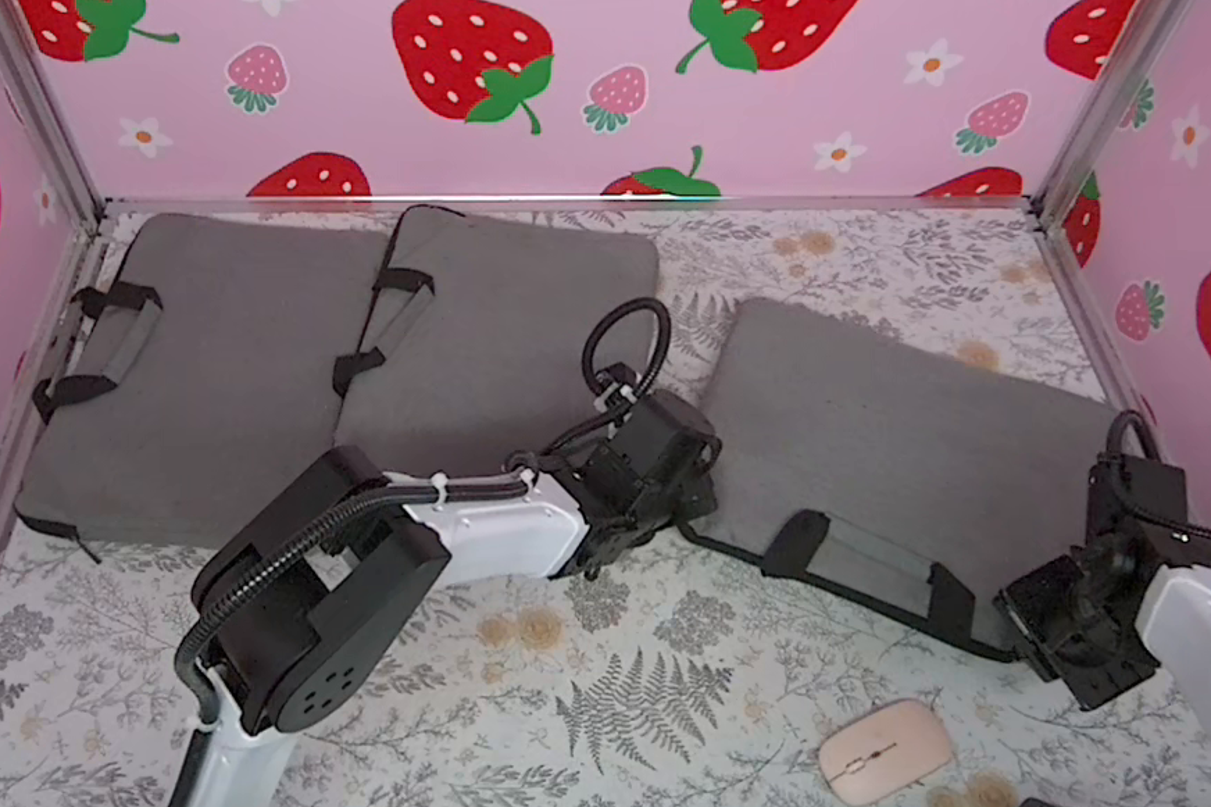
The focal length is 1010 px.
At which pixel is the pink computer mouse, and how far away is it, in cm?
(870, 757), 81.3 cm
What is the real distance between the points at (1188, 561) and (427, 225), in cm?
78.7
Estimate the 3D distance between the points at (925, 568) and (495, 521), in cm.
47.7
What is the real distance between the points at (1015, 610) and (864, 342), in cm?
35.3
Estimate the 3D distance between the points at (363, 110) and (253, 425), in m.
0.395
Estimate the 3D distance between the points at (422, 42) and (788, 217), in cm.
48.5
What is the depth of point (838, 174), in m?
1.248
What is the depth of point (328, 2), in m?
1.076
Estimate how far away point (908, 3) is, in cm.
107.7
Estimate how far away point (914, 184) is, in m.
1.259
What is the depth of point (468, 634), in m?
0.901
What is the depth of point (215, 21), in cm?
108.6
